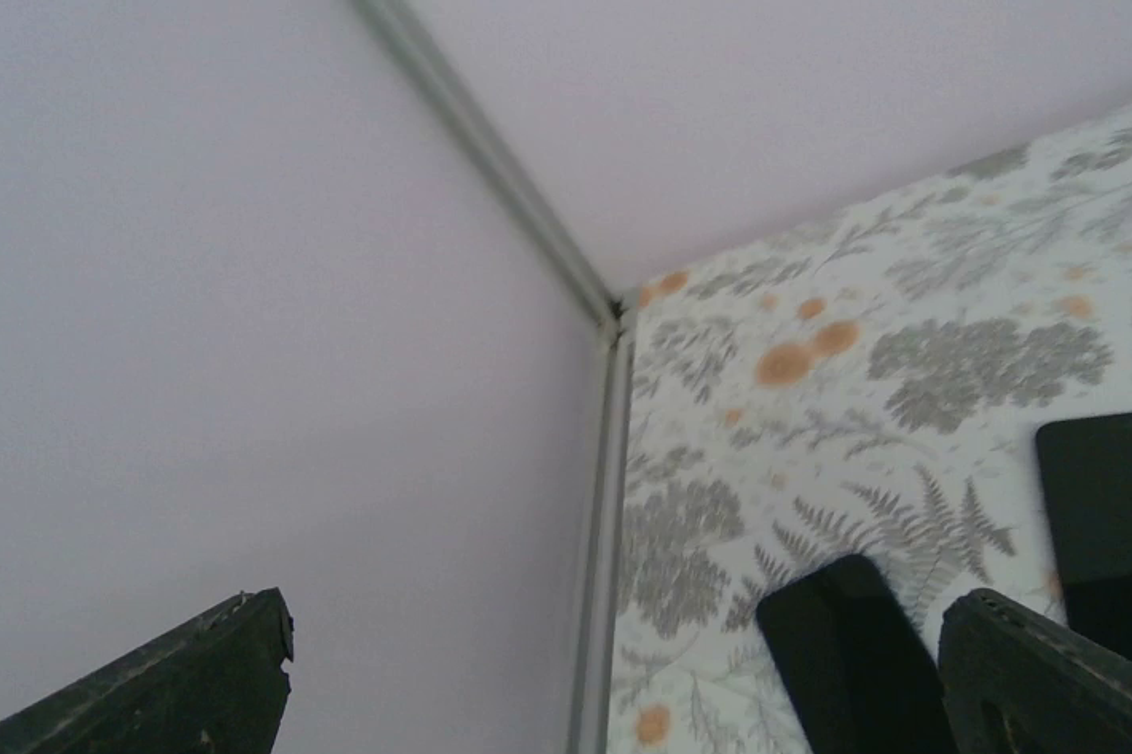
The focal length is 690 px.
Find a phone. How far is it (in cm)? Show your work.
Location: (844, 644)
Endpoints: (792, 706), (924, 650)
Apparent span = √((924 − 792)² + (706 − 650)²) = 143 px
True span ≈ 6.9 cm
Distance from the camera = focal length × true span ÷ apparent span = 690 × 6.9 ÷ 143 = 33.3 cm
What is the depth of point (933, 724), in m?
0.307
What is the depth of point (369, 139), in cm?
43.2
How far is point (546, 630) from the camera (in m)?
0.456
